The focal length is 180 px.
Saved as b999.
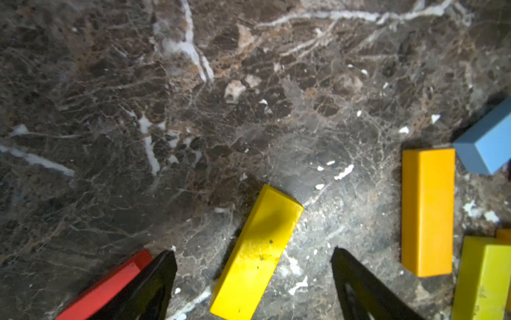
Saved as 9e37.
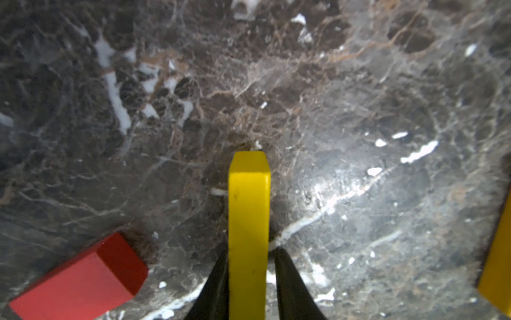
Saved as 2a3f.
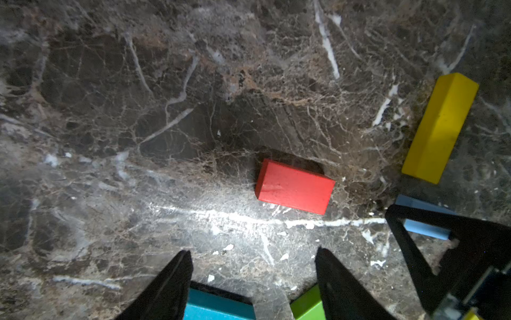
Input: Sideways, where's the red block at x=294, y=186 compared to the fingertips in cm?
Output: 3 centimeters right
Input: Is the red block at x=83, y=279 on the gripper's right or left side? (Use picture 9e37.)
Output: left
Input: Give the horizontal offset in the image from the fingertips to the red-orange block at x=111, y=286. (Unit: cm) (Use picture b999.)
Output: 9 centimeters left
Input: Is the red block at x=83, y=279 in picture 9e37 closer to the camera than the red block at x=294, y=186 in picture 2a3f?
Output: yep
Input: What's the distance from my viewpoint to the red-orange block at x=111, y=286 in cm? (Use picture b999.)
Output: 11 centimeters
